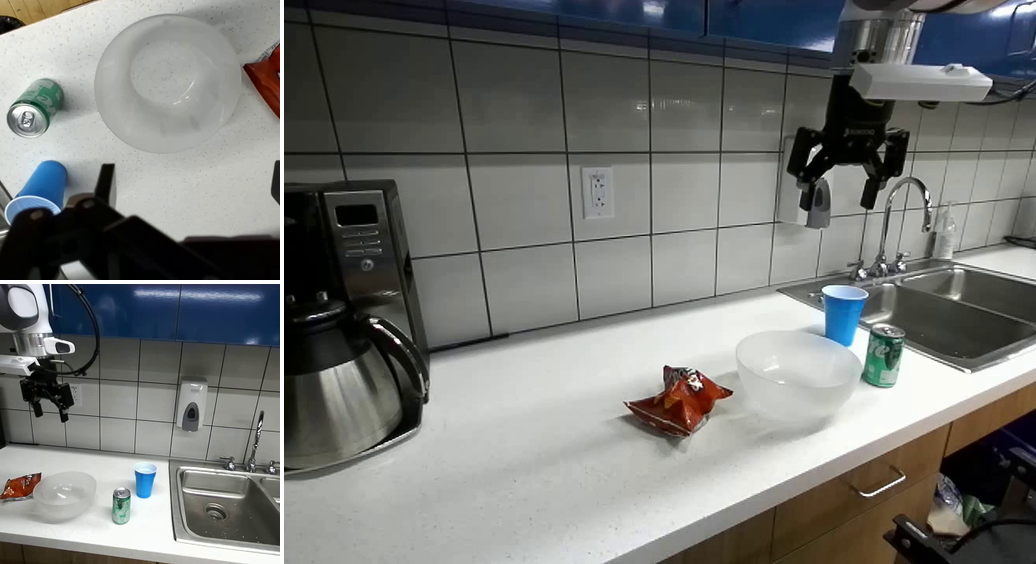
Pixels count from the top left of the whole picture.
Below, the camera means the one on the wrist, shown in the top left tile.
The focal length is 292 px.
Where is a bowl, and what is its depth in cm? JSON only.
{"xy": [161, 129], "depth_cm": 49.2}
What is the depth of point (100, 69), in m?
0.389
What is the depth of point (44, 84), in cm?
45.7
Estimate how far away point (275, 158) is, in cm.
56.7
